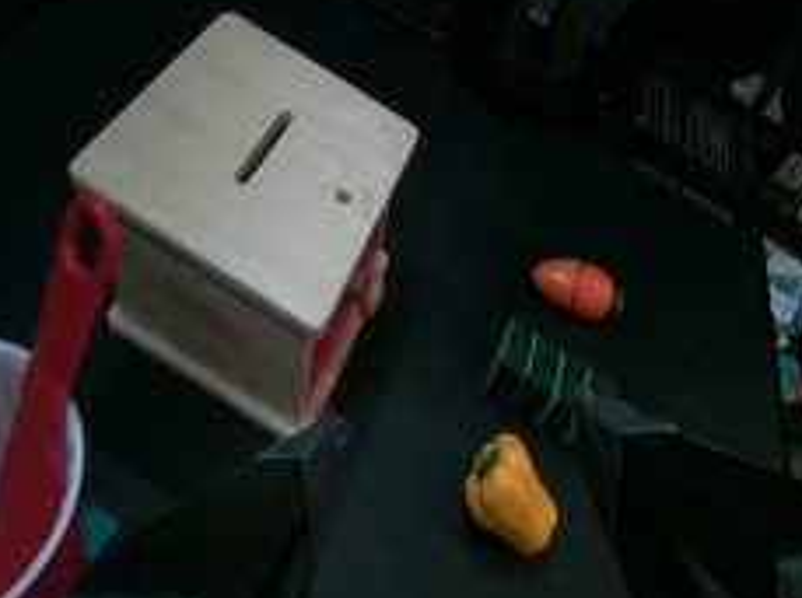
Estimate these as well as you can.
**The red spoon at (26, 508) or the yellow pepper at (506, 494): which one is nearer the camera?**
the red spoon

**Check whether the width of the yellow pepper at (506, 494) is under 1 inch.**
no

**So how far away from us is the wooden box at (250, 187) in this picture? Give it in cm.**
about 33.1 centimetres

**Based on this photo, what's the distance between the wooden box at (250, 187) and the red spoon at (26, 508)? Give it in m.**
about 0.171 metres

